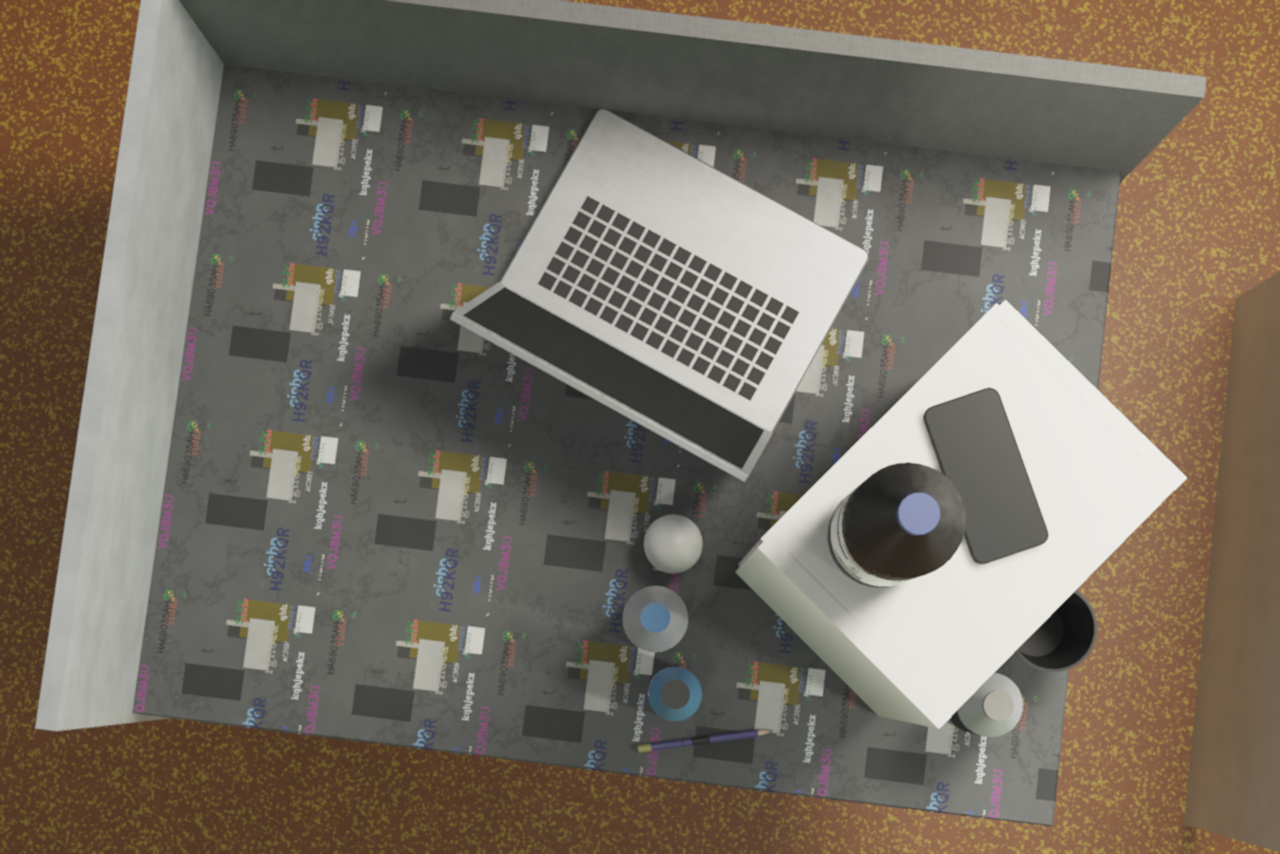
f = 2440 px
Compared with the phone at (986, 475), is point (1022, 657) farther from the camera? yes
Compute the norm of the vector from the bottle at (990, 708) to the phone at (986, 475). approx 1.4 ft
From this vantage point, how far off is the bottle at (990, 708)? The depth is 7.9 ft.
